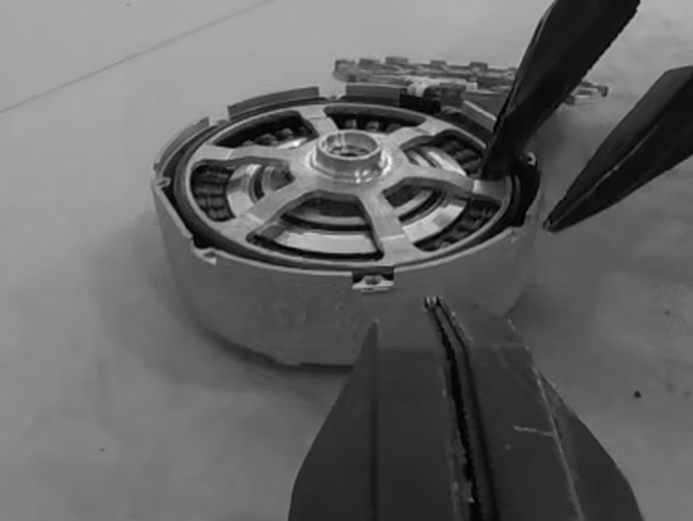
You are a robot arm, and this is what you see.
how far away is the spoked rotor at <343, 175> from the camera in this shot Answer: 0.165 meters
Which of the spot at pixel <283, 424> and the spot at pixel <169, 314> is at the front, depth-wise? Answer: the spot at pixel <283, 424>
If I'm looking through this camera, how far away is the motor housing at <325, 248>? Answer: 0.147 meters
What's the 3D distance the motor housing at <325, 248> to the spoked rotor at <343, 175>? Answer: 0.025 meters
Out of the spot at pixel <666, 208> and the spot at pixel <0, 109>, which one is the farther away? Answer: the spot at pixel <0, 109>
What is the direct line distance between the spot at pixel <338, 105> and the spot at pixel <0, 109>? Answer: 0.143 meters
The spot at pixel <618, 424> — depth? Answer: 0.138 meters
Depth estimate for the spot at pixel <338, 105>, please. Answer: 0.196 meters
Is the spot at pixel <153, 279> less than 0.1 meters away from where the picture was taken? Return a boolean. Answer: false
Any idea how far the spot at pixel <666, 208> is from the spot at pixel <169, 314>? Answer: 0.137 meters
